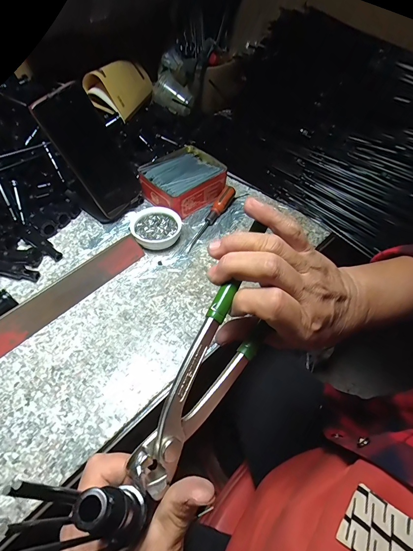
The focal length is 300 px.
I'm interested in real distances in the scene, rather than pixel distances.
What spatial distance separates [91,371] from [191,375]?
190 millimetres

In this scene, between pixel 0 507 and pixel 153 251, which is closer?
pixel 0 507

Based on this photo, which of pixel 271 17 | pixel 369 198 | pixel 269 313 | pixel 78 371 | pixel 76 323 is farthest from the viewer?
pixel 271 17

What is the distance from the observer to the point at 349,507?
0.221 meters

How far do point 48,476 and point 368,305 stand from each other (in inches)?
12.38

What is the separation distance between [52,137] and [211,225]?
243 mm

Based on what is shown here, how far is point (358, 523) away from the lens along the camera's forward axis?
0.211 meters

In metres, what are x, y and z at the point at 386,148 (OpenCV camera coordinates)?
(0.299, -0.211, 0.497)

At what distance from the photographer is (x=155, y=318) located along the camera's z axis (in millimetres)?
370

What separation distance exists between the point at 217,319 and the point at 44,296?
0.864 feet

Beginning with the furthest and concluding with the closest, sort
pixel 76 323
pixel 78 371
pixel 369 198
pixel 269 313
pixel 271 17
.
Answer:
pixel 271 17 > pixel 369 198 > pixel 76 323 > pixel 78 371 > pixel 269 313

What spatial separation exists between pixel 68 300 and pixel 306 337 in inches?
11.73

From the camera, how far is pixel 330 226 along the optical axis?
0.477m

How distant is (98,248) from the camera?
1.435 ft

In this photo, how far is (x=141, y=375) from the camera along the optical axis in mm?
325

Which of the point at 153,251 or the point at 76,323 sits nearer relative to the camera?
the point at 76,323

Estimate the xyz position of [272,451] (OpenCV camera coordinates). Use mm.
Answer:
(99, 267, 452)

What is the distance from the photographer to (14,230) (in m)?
0.426

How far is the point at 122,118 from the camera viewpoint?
1.805 feet

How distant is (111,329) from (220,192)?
0.288m

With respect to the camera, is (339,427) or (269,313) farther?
(339,427)

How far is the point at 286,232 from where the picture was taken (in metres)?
0.207

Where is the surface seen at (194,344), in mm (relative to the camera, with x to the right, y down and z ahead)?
(-7, 43, 185)
